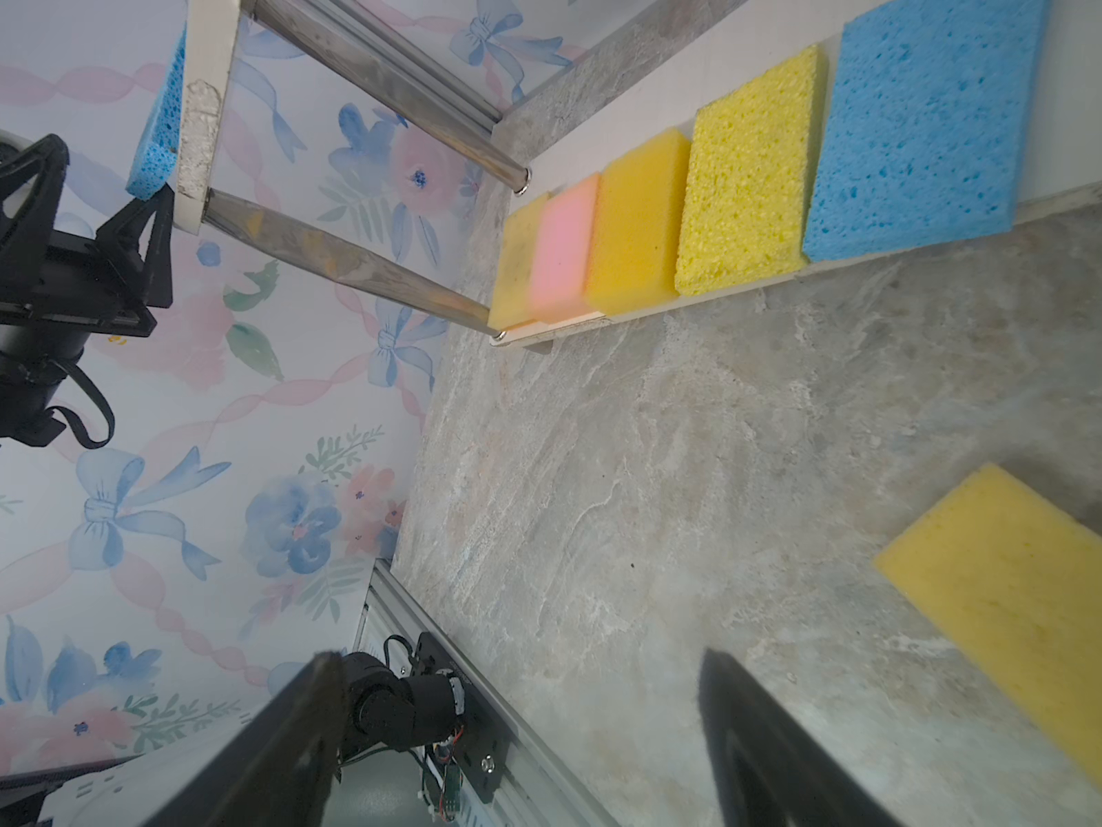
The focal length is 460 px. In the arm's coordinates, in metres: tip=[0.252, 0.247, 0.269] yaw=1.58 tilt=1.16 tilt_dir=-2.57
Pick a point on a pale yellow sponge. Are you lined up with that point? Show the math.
Pale yellow sponge: at (1055, 629)
Going straight down, the gripper lands at: (897, 647)
Gap right in the picture ≈ 0.061 m
Gap up in the picture ≈ 0.008 m
Picture right, in the arm's axes = (cos(yaw), sin(yaw)) = (cos(1.58), sin(1.58)) = (-0.009, 1.000)
Picture up, in the arm's axes = (-sin(yaw), cos(yaw)) = (-1.000, -0.009)
Move = gap right · picture right + gap up · picture up = 0.061 · (-0.009, 1.000) + 0.008 · (-1.000, -0.009) = (-0.009, 0.061) m
Goal = tip + move = (0.252, 0.247) + (-0.009, 0.061) = (0.243, 0.308) m
Distance to move = √((-0.009)² + 0.061²) = 0.062 m
Lined up (within 0.02 m)? 0.062 ≥ 0.02, so no
